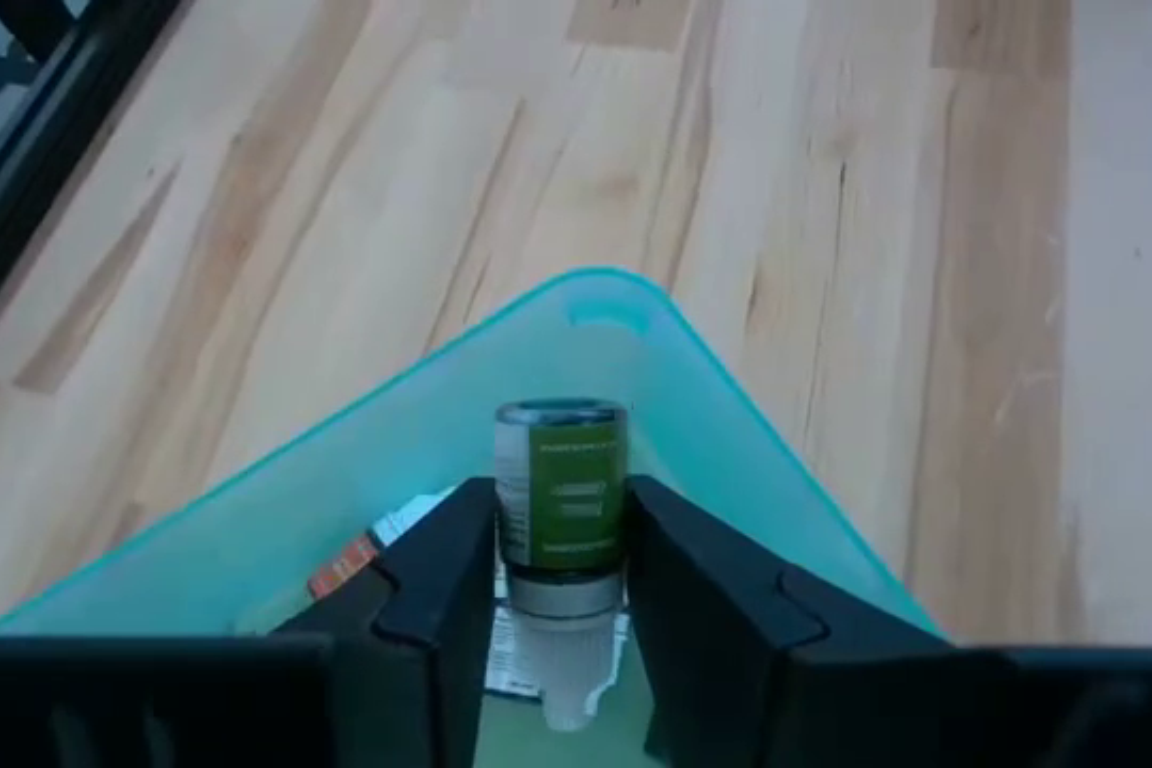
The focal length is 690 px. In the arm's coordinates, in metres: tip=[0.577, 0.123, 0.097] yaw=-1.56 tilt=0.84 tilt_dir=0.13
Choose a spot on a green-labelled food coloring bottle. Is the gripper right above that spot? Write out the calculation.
Green-labelled food coloring bottle: pixel (562, 498)
Where the gripper would land: (563, 511)
Error right in the picture ≈ 0.001 m
Error up in the picture ≈ -0.004 m
Picture right, in the arm's axes = (cos(yaw), sin(yaw)) = (cos(-1.56), sin(-1.56)) = (0.011, -1.000)
Picture up, in the arm's axes = (-sin(yaw), cos(yaw)) = (1.000, 0.011)
Move = error right × picture right + error up × picture up = 0.001 × (0.011, -1.000) + (-0.004) × (1.000, 0.011) = (-0.004, -0.001) m
Target = tip + move = (0.577, 0.123) + (-0.004, -0.001) = (0.573, 0.122) m
Length of the move = √((-0.004)² + (-0.001)²) = 0.004 m
Lined up (within 0.02 m)? 0.004 < 0.02, so yes
